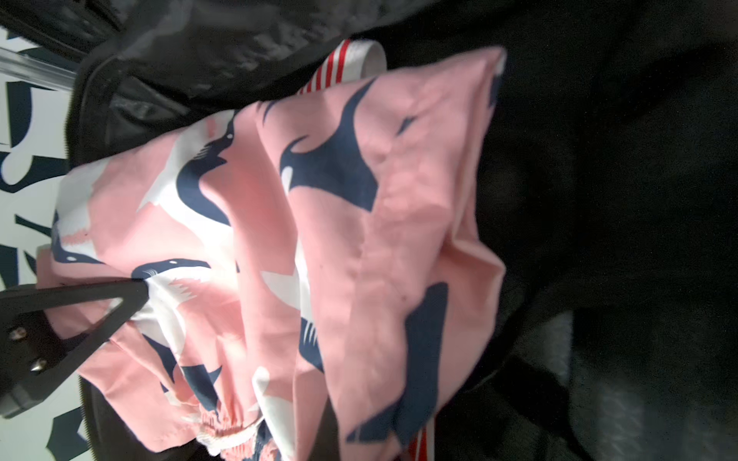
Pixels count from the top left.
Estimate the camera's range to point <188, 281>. 165 millimeters.
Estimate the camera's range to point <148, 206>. 145 millimeters.
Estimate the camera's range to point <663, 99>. 72 millimeters.
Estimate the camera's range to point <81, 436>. 546 millimeters.
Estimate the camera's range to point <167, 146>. 148 millimeters.
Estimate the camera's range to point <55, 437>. 521 millimeters.
